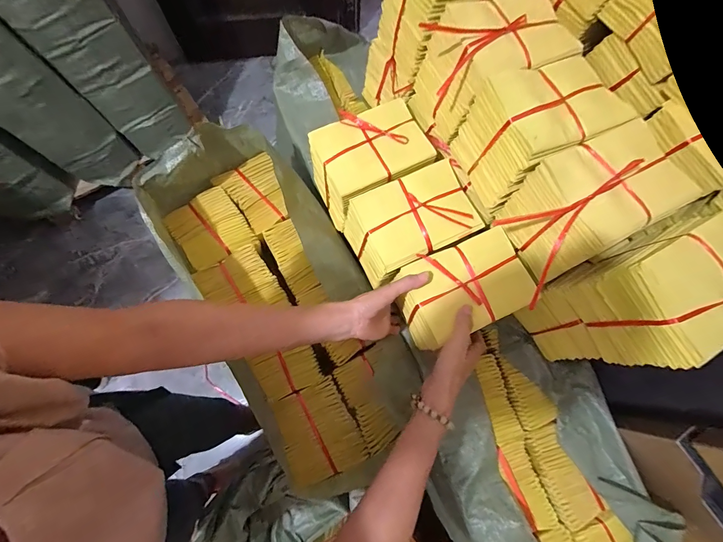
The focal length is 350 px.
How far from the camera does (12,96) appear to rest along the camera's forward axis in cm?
98.3

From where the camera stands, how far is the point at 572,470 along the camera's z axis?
53.6cm

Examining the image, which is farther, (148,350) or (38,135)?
(38,135)

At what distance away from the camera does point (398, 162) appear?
1.728ft

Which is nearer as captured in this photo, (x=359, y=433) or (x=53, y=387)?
(x=53, y=387)

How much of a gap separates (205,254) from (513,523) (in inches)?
24.96

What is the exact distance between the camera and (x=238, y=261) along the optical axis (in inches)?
24.03

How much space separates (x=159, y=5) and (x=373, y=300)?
73.35 inches

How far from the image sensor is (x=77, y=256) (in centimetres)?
139.5

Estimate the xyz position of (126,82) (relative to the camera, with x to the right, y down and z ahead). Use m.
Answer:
(-0.762, -0.611, 1.133)

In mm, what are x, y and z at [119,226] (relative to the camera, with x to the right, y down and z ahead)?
(-1000, -184, 1446)

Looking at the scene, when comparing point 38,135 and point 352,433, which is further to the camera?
point 38,135

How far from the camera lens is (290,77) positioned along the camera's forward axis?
26.57 inches

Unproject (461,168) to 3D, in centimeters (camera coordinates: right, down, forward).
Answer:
(15.3, -15.7, 53.5)

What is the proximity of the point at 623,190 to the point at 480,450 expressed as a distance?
0.405 meters

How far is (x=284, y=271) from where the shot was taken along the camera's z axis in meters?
0.608

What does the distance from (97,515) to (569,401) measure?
601mm

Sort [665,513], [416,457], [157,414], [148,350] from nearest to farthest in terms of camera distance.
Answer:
[148,350] → [416,457] → [665,513] → [157,414]

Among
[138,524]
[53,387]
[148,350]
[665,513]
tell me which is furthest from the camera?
[665,513]

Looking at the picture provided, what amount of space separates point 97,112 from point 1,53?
0.255 m

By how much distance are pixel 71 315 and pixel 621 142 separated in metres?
0.594

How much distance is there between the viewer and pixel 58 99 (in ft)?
3.469

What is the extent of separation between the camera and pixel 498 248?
49.3 centimetres
